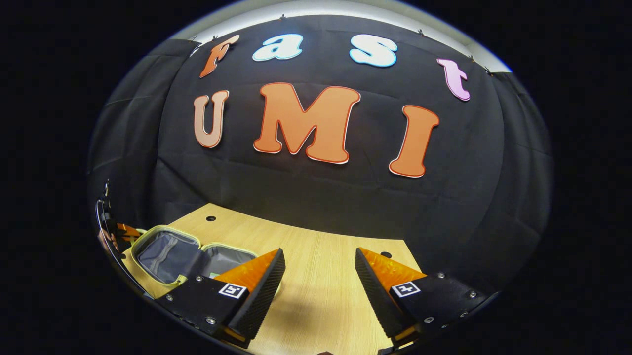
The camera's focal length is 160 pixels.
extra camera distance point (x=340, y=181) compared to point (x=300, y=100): 9 cm
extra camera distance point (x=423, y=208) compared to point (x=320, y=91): 10 cm
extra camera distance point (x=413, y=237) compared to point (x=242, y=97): 12 cm
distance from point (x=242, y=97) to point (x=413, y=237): 103 cm
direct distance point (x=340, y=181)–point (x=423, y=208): 39 cm
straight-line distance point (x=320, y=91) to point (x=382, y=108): 22 cm
